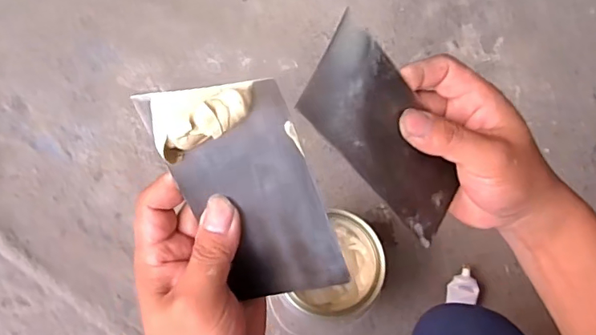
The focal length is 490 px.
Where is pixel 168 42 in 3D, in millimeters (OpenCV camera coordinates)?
(-267, -258, 1005)

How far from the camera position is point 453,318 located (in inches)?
23.30

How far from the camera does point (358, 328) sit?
0.843m

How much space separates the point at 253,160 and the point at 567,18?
1.070 metres

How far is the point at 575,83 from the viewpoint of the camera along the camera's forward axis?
1045 mm

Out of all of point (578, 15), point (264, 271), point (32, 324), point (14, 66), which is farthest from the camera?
point (578, 15)

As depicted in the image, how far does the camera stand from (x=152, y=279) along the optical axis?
26.5cm

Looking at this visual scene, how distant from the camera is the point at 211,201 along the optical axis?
269 millimetres

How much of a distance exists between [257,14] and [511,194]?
2.858ft

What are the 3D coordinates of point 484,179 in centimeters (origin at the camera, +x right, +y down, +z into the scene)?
(11.2, 0.7, 30.3)

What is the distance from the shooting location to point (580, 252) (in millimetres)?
324

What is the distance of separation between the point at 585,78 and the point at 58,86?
1.079 metres

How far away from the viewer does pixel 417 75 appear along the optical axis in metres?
0.312

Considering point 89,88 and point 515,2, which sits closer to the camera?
point 89,88

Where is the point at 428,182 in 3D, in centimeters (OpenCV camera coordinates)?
(8.3, 0.9, 31.7)

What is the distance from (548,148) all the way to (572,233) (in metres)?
0.678

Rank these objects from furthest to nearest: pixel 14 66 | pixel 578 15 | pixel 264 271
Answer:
pixel 578 15, pixel 14 66, pixel 264 271

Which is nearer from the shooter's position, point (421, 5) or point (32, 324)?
point (32, 324)

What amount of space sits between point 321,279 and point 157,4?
909mm

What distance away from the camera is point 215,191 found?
26.6cm

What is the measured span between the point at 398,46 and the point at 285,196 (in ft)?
2.686

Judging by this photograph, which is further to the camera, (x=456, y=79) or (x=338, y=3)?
(x=338, y=3)

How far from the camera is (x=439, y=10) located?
1.079m
